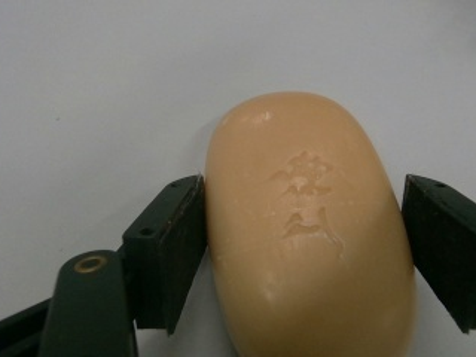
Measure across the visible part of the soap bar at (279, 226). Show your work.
True size: about 5.1 cm
Endpoints: (209, 230), (401, 221)
Size in pixels = sqrt((401 - 209)^2 + (230 - 221)^2) = 192 px
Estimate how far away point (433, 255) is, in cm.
8.1
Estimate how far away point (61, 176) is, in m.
0.12
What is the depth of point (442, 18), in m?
0.16
